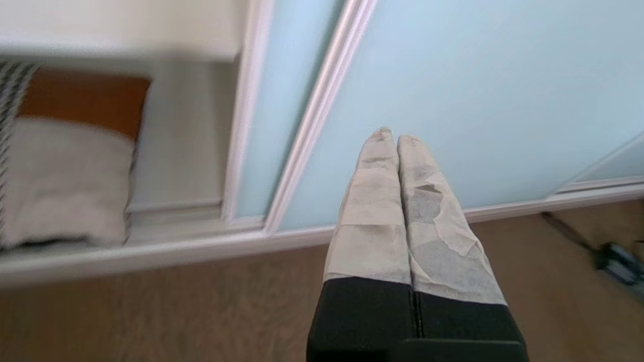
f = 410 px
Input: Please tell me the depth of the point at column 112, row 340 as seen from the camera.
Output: 0.849 meters, roughly.
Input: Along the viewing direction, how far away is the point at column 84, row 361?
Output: 0.790 meters, roughly.
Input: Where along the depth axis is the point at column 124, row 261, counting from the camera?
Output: Somewhere near 0.887 meters.
